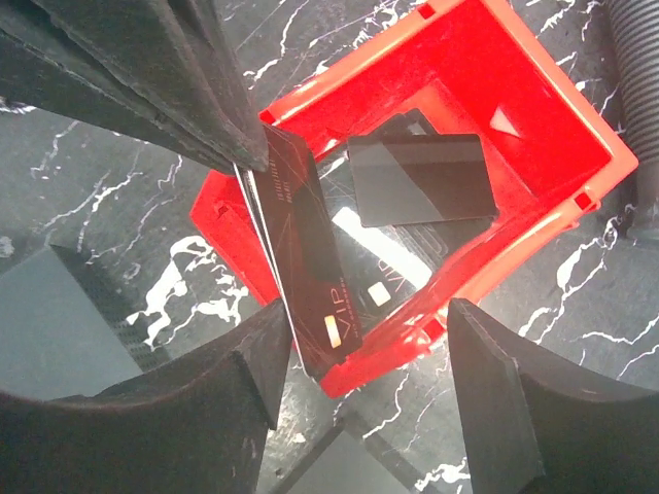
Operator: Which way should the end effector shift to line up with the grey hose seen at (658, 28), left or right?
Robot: right
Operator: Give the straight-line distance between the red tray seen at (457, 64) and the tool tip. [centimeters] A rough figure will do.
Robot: 17
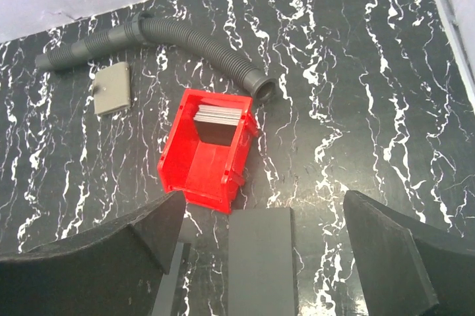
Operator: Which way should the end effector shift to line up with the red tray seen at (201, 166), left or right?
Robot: left
